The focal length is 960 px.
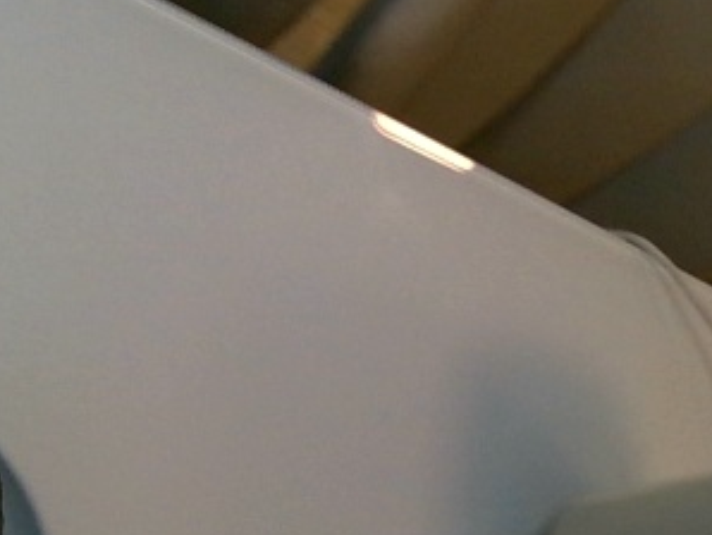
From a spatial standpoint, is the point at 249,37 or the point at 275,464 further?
the point at 249,37

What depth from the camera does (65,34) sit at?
0.530 metres

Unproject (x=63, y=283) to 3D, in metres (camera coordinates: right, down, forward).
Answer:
(-0.146, 0.008, 0.469)

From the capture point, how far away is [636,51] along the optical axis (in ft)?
2.734

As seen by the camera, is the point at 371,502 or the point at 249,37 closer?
the point at 371,502

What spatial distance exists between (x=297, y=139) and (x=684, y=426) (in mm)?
378

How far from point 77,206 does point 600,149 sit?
555 mm

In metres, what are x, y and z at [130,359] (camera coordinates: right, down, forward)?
(-0.114, 0.046, 0.475)

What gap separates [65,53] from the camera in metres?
0.525

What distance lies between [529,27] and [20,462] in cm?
54.7

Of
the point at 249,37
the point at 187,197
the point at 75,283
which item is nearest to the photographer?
the point at 75,283

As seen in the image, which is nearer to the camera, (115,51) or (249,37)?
(115,51)

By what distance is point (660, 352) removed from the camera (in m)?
0.764

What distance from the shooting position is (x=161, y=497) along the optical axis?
1.496 ft

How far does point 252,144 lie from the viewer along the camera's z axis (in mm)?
586

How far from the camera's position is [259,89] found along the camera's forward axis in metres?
0.607

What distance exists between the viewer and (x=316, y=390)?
542 mm

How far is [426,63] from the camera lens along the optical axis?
71.1 cm

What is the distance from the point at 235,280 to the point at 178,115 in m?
0.105

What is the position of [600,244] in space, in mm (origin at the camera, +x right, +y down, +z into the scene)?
(193, -18, 769)

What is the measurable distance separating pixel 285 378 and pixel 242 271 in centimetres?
6.6

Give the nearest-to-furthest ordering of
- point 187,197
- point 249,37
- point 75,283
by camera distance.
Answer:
point 75,283 < point 187,197 < point 249,37

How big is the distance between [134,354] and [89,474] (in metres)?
0.068
